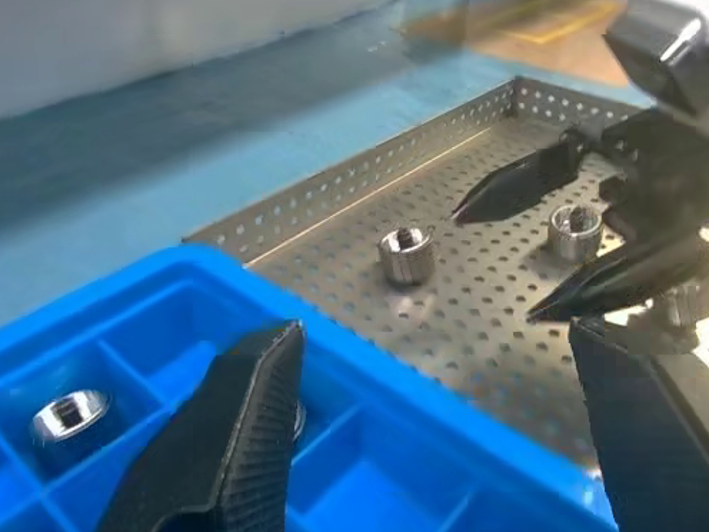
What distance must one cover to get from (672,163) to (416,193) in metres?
0.221

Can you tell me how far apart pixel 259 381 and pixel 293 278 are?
0.924ft

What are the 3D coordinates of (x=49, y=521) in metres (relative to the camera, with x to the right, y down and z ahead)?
(-0.107, 0.090, 0.194)

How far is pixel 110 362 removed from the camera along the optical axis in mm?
251

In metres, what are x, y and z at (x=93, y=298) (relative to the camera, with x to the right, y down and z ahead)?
(-0.116, 0.015, 0.253)

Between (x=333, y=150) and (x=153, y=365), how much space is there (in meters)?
0.282

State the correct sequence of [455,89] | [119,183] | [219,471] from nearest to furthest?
[219,471], [119,183], [455,89]

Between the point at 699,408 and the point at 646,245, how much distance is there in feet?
0.590

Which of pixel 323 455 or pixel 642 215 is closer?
pixel 323 455

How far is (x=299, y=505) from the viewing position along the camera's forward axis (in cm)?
20.8

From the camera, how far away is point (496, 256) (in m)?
0.372

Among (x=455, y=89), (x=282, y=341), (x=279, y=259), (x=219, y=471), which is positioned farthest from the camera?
(x=455, y=89)

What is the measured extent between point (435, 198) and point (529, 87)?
199 millimetres

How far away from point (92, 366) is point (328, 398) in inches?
4.26

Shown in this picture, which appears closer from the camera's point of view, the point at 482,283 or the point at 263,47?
the point at 482,283

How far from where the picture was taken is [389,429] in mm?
214

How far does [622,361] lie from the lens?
83 mm

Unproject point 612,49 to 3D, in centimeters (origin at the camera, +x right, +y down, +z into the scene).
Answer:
(11.0, -9.3, 23.6)

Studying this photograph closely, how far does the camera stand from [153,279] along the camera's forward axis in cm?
26.9

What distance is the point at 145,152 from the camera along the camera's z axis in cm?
49.6

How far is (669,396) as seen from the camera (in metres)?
0.070

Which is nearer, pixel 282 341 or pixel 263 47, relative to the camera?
pixel 282 341

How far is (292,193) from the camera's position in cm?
38.1
